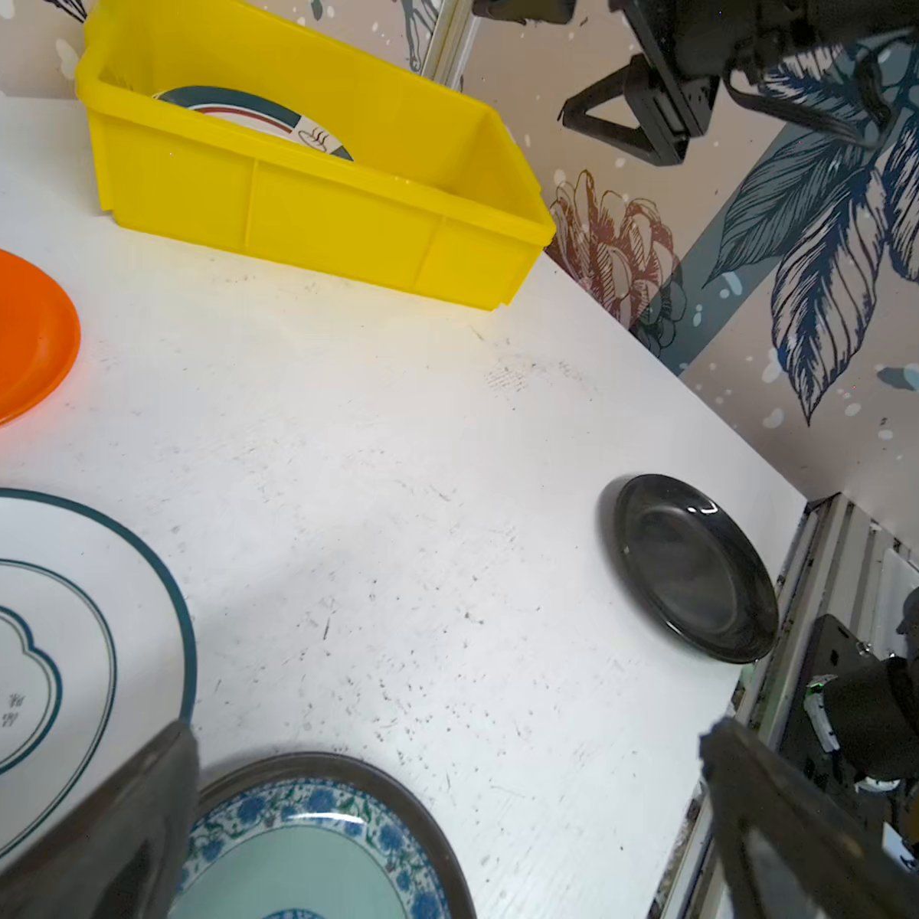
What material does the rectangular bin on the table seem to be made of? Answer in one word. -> Plastic
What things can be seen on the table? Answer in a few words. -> Several plates and a yellow bin
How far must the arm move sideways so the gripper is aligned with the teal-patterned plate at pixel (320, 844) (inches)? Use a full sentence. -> Taken left-right from the claw, the teal-patterned plate at pixel (320, 844) is located 2.2 inches left.
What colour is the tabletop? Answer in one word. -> White
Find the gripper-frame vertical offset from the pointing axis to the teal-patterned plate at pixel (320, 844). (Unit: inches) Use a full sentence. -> In the wrist camera image, the vertical offset of the teal-patterned plate at pixel (320, 844) from the gripper's pointing line is 6.2 inches down.
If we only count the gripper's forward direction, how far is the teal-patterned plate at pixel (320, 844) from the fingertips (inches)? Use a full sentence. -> Measured along the approach axis, the fingertips are short of the teal-patterned plate at pixel (320, 844) by 2.6 inches.
